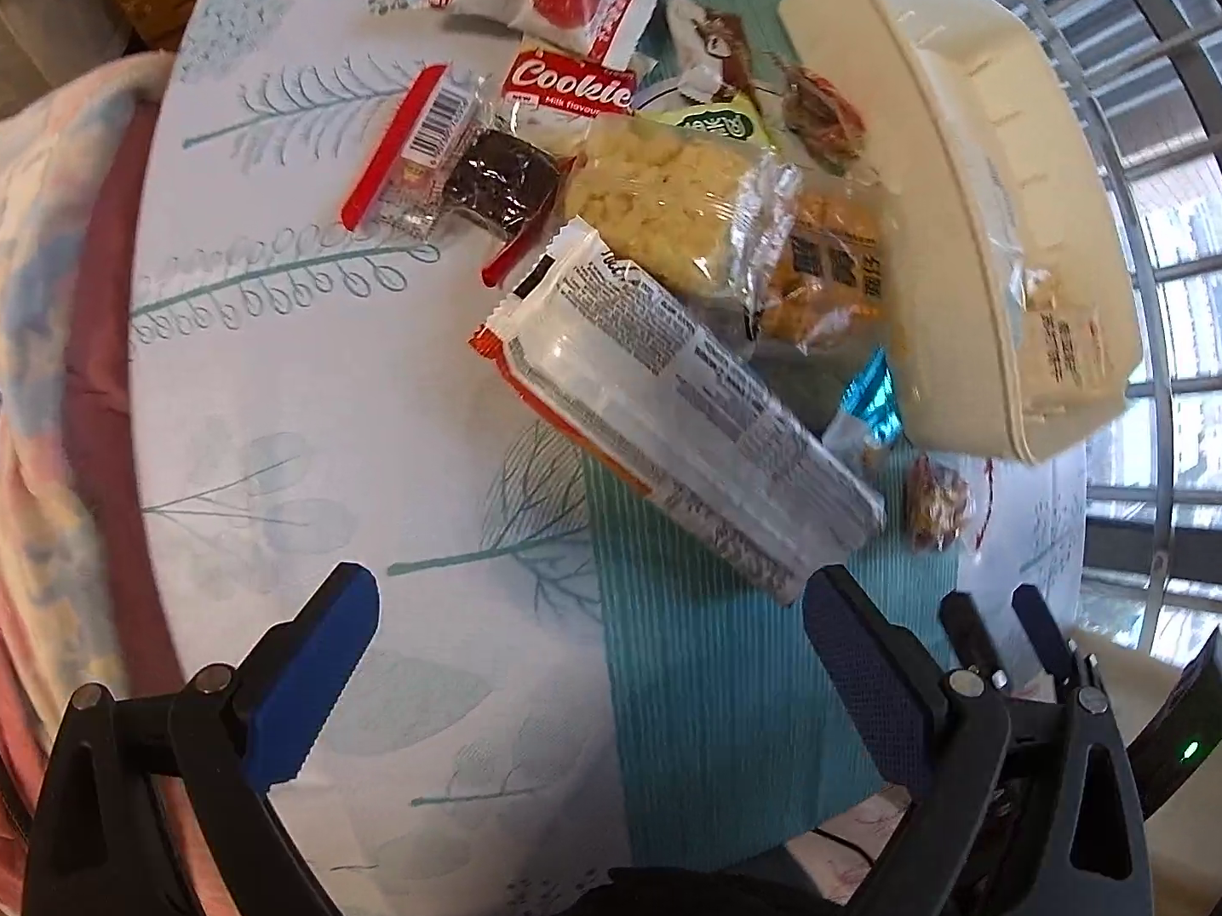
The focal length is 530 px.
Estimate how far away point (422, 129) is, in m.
0.198
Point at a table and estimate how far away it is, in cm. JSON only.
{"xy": [317, 374], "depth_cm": 19.6}
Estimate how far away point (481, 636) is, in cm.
20.8
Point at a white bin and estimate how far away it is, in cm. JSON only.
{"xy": [964, 170], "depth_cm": 16.5}
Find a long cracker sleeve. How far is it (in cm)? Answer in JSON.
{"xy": [674, 409], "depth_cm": 17.3}
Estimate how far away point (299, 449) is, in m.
0.194
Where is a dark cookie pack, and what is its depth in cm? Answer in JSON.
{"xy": [470, 179], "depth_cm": 19.3}
